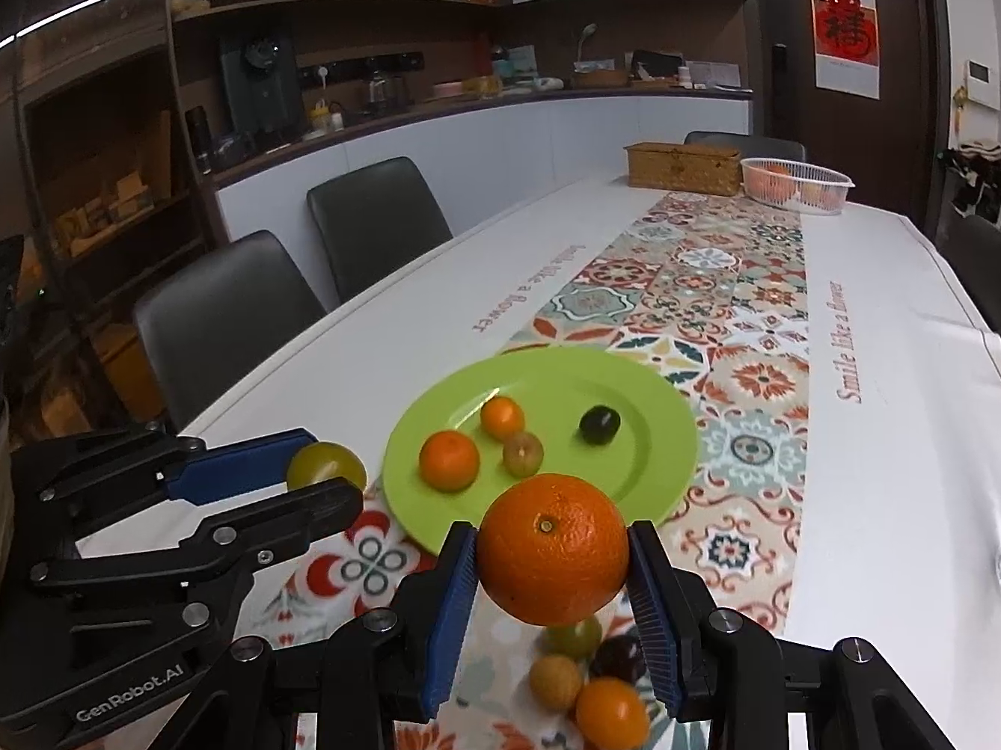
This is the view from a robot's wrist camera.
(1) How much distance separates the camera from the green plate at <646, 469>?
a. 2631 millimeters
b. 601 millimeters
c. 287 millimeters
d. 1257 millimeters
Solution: c
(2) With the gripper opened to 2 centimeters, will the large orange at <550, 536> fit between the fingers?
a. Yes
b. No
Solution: b
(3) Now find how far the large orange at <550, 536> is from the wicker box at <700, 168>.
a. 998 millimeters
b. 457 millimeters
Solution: a
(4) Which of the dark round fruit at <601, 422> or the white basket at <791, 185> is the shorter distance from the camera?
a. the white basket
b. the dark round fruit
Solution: b
